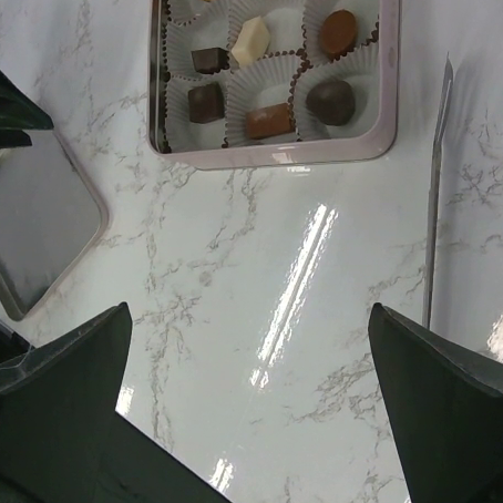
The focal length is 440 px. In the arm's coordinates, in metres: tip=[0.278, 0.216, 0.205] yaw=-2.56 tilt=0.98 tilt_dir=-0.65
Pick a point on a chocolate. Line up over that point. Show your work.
Chocolate: at (330, 100)
Where the gripper would land: (366, 292)
Offset right in the picture ≈ -0.015 m
Offset up in the picture ≈ 0.136 m
Picture right, in the arm's axes = (cos(yaw), sin(yaw)) = (cos(-2.56), sin(-2.56)) = (-0.836, -0.549)
Picture up, in the arm's axes = (-sin(yaw), cos(yaw)) = (0.549, -0.836)
Move = offset right × picture right + offset up × picture up = -0.015 × (-0.836, -0.549) + 0.136 × (0.549, -0.836) = (0.087, -0.105) m
Target = tip + move = (0.278, 0.216) + (0.087, -0.105) = (0.365, 0.111) m
Distance to move = √(0.087² + (-0.105)²) = 0.136 m
Lined up before the move (within 0.02 m)? 0.136 ≥ 0.02, so no
